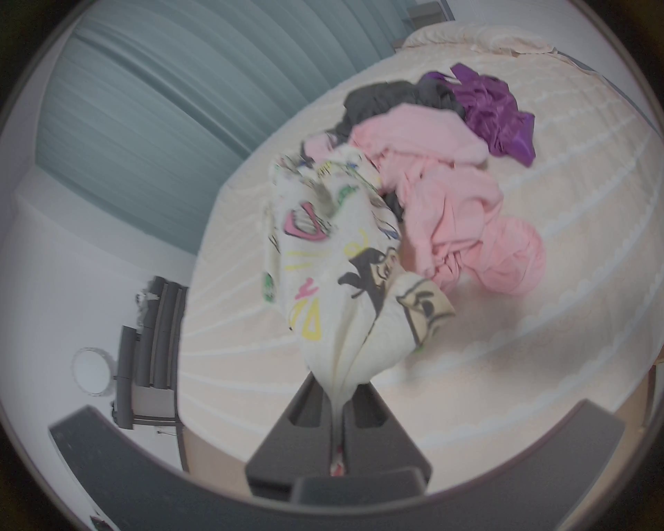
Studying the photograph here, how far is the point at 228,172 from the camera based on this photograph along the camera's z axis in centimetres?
134.5

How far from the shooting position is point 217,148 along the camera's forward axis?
1.138 meters

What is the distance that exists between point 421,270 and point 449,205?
0.219 feet

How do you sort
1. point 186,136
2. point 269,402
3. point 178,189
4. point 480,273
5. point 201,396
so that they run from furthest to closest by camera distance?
1. point 178,189
2. point 186,136
3. point 201,396
4. point 269,402
5. point 480,273

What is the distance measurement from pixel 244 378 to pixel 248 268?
0.836 feet

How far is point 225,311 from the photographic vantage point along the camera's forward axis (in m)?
0.428

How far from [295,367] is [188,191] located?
1962mm

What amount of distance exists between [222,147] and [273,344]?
5.239 ft

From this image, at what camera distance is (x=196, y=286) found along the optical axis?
678 mm

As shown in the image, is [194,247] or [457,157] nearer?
[457,157]

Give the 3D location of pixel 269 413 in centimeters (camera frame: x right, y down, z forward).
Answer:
(-10.3, 24.7, 23.7)

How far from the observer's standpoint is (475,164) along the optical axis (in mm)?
146

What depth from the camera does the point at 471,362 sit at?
5.30 inches

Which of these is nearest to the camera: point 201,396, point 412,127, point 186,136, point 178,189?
point 412,127

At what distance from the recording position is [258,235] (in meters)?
0.462

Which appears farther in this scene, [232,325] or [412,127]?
[232,325]

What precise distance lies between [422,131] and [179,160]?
1.860 metres

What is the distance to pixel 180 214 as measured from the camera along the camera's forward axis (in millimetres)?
1551

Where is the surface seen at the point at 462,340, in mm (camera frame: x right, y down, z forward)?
(132, 75, 148)

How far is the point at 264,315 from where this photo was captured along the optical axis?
32.9 cm

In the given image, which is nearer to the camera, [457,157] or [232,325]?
[457,157]

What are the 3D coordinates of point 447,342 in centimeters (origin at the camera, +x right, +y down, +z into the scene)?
(11.9, 7.8, 15.6)

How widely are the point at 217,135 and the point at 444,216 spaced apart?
1.659 meters
